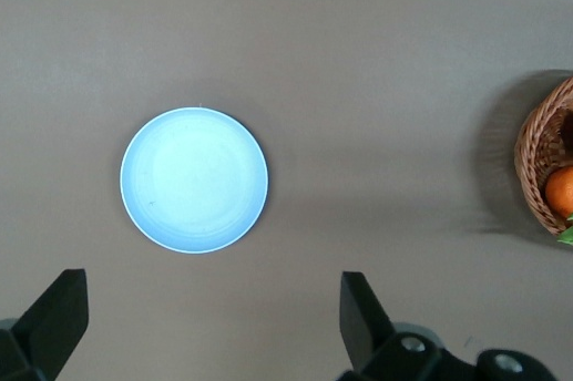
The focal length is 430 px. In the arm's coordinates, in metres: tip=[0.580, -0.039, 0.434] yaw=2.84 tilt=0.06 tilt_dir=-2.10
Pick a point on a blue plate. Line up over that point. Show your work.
Blue plate: at (194, 179)
Spot straight below the gripper: (229, 170)
Offset right in the picture ≈ -0.049 m
Offset up in the picture ≈ -0.012 m
Picture right, in the arm's axes = (cos(yaw), sin(yaw)) = (cos(2.84), sin(2.84)) = (-0.955, 0.297)
Picture up, in the arm's axes = (-sin(yaw), cos(yaw)) = (-0.297, -0.955)
Move = offset right * picture right + offset up * picture up = -0.049 * (-0.955, 0.297) + (-0.012) * (-0.297, -0.955) = (0.050, -0.003) m
Goal = tip + move = (0.580, -0.039) + (0.050, -0.003) = (0.630, -0.042) m
Distance to move = sqrt(0.050^2 + (-0.003)^2) = 0.050 m
Lined up to begin with (within 0.02 m)? 0.050 >= 0.02, so no
